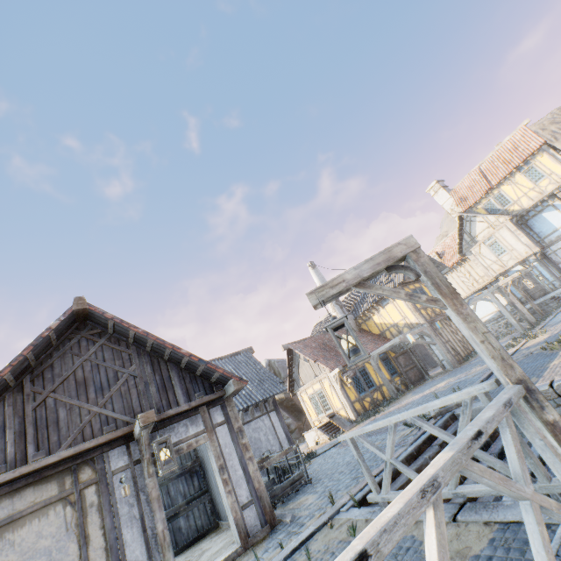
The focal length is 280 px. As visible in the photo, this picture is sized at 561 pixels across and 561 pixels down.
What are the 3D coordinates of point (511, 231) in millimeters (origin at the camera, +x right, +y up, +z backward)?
(18180, 3829, -22078)

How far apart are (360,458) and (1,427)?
644cm

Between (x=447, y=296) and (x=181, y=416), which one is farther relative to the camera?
(x=181, y=416)

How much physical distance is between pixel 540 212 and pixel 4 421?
101 feet

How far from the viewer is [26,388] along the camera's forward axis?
218 inches

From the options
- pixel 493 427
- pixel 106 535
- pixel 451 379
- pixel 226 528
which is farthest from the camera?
pixel 451 379

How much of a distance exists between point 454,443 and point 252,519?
6.09 meters

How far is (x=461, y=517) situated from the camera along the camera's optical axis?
3268 mm

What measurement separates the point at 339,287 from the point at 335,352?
613 inches

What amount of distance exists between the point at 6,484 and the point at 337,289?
261 inches

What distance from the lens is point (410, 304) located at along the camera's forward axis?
60.8ft

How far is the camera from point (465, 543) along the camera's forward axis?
288cm

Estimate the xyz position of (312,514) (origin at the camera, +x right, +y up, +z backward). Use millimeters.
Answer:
(660, -4836, -5785)

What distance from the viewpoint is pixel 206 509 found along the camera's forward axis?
354 inches

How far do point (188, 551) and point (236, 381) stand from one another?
5.53 meters

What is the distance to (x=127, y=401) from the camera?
6.16m

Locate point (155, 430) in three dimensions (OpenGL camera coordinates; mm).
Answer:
(-2785, -3352, -6254)

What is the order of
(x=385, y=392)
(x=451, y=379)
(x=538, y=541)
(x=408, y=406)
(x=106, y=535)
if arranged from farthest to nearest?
(x=385, y=392) → (x=451, y=379) → (x=408, y=406) → (x=106, y=535) → (x=538, y=541)

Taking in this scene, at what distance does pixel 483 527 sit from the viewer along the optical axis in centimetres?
297

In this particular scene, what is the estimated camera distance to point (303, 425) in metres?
21.7

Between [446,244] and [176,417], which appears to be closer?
[176,417]

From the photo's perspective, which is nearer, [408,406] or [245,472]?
[245,472]

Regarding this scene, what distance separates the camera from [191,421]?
6711mm
